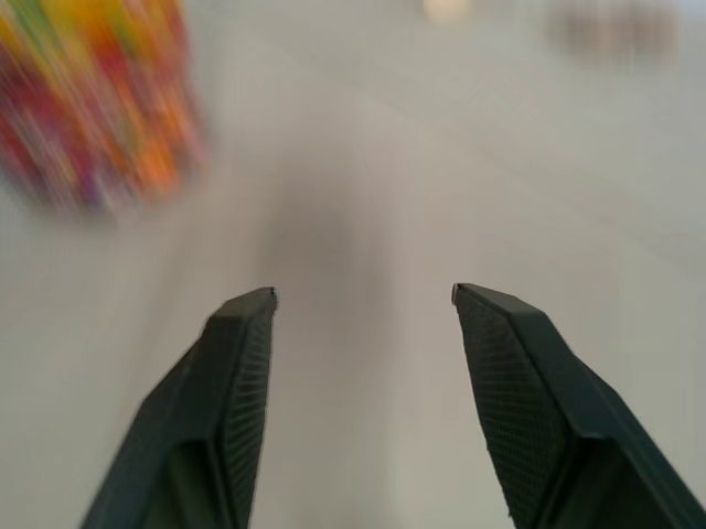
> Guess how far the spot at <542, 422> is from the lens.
Its depth is about 6.3 cm.
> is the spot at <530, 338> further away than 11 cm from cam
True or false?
false
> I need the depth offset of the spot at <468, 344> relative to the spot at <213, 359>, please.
2.6 cm more distance.
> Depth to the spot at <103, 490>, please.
Approximately 5.7 cm.
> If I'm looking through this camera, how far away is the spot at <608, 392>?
Somewhere near 6.2 cm.
